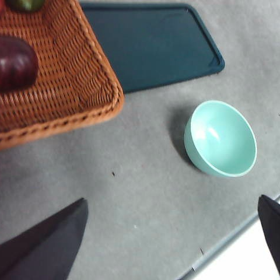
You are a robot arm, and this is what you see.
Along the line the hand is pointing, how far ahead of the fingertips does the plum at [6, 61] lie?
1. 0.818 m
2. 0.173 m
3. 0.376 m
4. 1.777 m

2

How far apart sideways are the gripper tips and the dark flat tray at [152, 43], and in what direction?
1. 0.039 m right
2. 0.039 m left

2

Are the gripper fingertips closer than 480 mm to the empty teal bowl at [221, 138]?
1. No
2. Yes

2

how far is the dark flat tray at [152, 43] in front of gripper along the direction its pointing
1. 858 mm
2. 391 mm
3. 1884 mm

2

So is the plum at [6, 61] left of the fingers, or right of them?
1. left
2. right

1

